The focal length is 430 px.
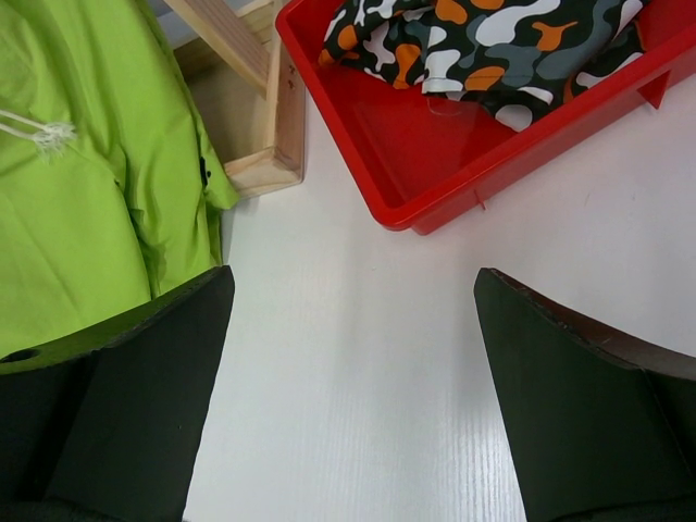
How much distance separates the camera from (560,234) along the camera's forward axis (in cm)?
32.3

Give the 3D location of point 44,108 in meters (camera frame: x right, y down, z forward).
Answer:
(-0.304, -0.153, 0.414)

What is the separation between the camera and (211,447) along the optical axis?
402 millimetres

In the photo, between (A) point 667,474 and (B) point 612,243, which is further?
(B) point 612,243

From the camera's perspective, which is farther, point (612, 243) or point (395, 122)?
point (395, 122)

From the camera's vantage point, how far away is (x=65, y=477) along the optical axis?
0.222 ft

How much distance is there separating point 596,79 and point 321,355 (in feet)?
1.007

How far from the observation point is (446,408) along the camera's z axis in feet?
1.049

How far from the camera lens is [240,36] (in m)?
0.417

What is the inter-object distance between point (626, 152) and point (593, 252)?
0.084 m

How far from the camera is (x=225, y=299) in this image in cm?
13.7

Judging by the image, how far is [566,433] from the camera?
89 mm

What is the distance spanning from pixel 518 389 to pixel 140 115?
456 millimetres

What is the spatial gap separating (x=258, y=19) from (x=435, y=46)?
293 mm

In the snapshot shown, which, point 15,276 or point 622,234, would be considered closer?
point 622,234

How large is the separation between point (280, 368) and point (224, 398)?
0.069m

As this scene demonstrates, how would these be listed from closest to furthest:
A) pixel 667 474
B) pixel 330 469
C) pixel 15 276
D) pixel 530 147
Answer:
pixel 667 474 → pixel 530 147 → pixel 330 469 → pixel 15 276

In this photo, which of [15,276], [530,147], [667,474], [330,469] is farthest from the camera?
[15,276]

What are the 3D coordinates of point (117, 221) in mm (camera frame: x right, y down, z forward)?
(-246, -45, 443)

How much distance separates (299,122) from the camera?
464 millimetres

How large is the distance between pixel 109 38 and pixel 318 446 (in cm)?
42.4

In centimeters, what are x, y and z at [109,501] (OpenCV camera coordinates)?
(-4.6, 4.5, 8.0)

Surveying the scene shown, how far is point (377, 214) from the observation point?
1.027ft
